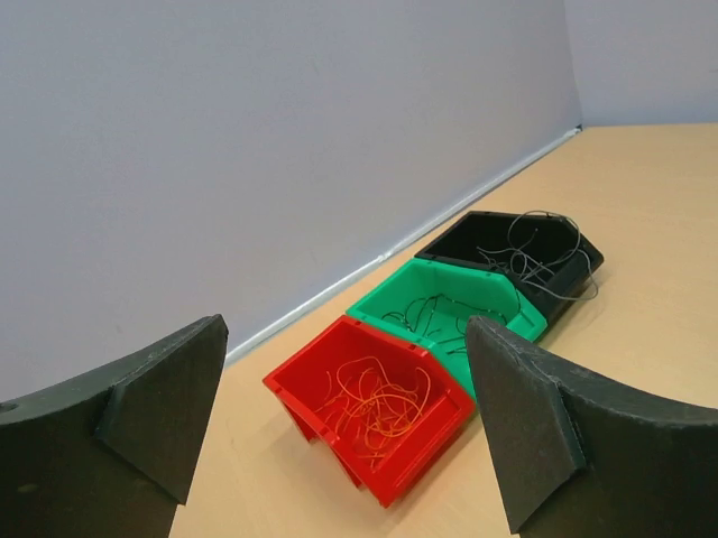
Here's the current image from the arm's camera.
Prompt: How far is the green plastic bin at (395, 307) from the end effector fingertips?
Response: 15.8 inches

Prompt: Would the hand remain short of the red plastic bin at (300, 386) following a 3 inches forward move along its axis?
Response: yes

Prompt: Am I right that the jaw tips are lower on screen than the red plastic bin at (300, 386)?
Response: no

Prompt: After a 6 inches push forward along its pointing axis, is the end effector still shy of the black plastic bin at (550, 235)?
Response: yes

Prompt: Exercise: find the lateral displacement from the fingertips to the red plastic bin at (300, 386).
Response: 2.4 inches to the left

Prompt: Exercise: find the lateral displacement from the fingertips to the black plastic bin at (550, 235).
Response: 9.1 inches to the right

